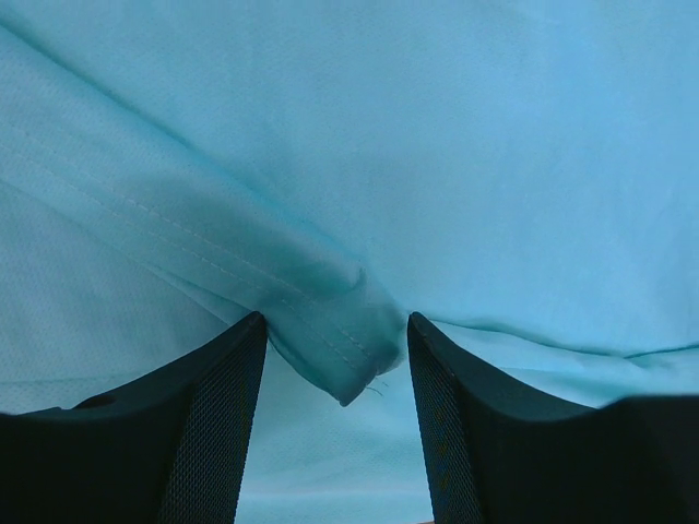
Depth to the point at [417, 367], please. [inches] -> Around 4.8 inches.
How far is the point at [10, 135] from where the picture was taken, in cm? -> Around 11.6 centimeters.
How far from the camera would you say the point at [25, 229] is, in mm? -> Around 128 millimeters.
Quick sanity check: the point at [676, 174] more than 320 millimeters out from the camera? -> No.
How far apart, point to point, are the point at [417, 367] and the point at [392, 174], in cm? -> Around 7.1 centimeters.
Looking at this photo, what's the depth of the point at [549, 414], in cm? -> Around 6.4 centimeters.
